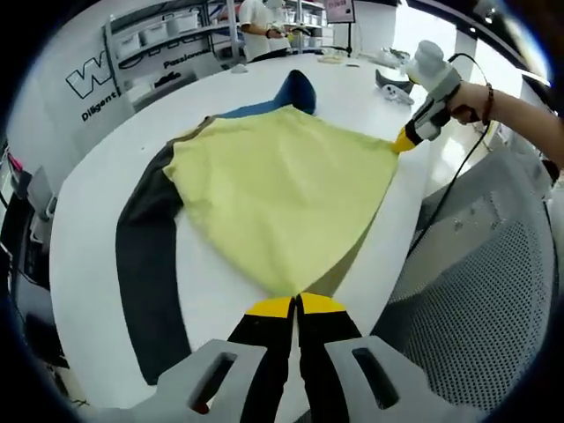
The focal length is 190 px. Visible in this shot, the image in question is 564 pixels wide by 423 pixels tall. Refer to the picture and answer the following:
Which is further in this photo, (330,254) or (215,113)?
(215,113)

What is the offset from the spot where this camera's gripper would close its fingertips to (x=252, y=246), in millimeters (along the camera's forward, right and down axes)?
(77, -35, -12)

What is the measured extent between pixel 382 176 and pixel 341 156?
0.074 m

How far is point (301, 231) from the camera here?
211 millimetres

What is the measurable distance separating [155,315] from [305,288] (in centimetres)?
17.7

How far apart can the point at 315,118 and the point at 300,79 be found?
0.104m

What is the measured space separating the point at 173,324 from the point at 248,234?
0.459ft

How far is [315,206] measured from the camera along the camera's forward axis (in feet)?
0.756

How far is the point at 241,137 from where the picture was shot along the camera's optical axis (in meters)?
0.334

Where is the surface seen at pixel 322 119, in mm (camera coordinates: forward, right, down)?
(376, 79, -204)

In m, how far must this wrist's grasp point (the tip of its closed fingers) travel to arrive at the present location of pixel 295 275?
0.061

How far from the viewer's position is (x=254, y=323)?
7.2cm

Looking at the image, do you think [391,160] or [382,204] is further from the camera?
[391,160]

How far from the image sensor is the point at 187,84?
4.953 ft

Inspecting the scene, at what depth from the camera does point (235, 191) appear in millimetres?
250

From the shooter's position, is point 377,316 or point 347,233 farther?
point 347,233

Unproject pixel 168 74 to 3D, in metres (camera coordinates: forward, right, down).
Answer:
(1.361, -1.326, -1.542)

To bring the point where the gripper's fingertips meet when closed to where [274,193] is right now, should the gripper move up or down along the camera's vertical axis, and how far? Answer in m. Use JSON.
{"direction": "up", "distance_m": 0.074}

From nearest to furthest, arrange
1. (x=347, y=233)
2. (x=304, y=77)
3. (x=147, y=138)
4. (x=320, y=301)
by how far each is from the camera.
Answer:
(x=320, y=301) → (x=347, y=233) → (x=304, y=77) → (x=147, y=138)

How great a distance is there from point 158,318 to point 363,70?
4.398 feet

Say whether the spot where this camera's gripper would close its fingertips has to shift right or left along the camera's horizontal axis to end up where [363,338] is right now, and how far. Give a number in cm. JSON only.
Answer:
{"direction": "right", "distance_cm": 3.3}

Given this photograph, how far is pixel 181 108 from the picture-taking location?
51.3cm

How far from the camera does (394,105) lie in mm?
467

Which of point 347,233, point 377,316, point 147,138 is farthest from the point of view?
point 147,138

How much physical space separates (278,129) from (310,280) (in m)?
0.287

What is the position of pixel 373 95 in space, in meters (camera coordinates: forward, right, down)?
(0.509, 0.302, -0.402)

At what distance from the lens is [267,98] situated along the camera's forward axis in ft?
1.560
